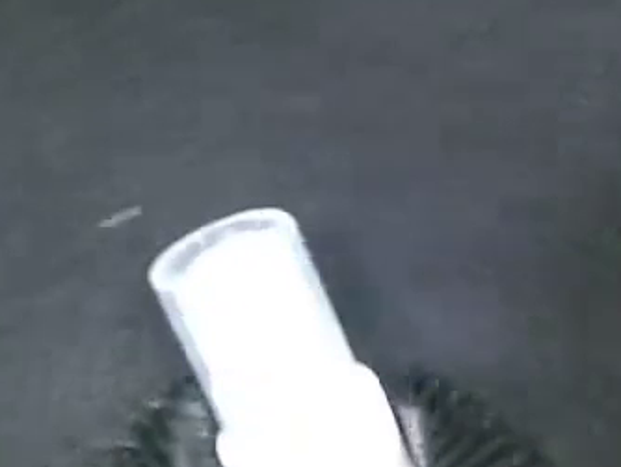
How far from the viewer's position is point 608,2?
110 mm

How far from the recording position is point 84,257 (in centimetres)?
11.8

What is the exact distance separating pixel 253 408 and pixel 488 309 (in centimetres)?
4.1

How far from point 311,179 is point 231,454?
3.8 centimetres

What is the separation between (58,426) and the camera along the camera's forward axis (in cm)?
12.7

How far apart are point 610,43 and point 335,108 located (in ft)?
0.12

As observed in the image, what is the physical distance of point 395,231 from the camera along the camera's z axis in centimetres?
11.9

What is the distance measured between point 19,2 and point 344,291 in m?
0.06

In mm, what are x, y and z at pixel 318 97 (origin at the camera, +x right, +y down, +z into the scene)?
(1, -18, 112)

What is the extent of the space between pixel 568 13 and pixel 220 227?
0.177ft

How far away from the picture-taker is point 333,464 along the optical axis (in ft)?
0.34

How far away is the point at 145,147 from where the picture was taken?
11.3 centimetres

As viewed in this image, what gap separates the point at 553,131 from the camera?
4.56 inches

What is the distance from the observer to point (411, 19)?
109 mm

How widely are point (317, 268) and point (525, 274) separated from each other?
3.1cm

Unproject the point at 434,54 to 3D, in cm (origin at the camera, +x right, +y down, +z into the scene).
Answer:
(1.6, -2.3, 11.1)

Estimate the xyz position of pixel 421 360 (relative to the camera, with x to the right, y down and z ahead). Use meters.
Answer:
(0.017, 0.019, 0.128)

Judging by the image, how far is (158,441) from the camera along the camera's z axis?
0.351 feet
